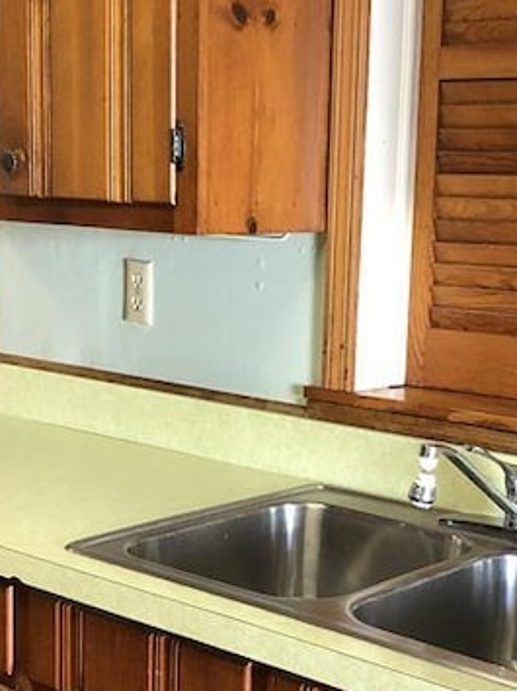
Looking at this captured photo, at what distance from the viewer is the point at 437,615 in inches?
67.9

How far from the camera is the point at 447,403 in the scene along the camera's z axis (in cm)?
206

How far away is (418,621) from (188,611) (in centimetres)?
33

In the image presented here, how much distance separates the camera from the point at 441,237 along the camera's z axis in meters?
2.15

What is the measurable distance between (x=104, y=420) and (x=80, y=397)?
0.08 meters

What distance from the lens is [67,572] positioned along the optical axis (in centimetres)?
167

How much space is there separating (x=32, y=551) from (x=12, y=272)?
1072mm

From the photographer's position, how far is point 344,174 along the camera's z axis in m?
2.11

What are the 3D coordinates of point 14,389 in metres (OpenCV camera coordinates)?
(-0.50, 0.09, 2.70)

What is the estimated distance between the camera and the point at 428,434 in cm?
201

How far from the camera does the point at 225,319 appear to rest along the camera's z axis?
2.32 m

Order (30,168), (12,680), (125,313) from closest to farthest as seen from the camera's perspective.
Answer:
(12,680) → (30,168) → (125,313)

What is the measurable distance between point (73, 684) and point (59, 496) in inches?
15.5

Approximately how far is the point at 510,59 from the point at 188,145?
0.53 metres

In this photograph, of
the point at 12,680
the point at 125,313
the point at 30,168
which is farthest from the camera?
the point at 125,313

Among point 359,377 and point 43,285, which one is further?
point 43,285

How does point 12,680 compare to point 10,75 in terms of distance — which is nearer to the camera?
point 12,680

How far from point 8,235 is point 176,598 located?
1319 millimetres

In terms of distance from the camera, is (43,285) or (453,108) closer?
(453,108)

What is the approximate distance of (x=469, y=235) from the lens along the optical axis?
212 centimetres

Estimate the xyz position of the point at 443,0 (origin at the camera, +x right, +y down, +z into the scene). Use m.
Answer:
(0.29, -0.54, 2.12)

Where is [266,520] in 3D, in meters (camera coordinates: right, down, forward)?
(0.01, 0.27, 2.00)

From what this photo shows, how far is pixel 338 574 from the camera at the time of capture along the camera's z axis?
2.00 metres
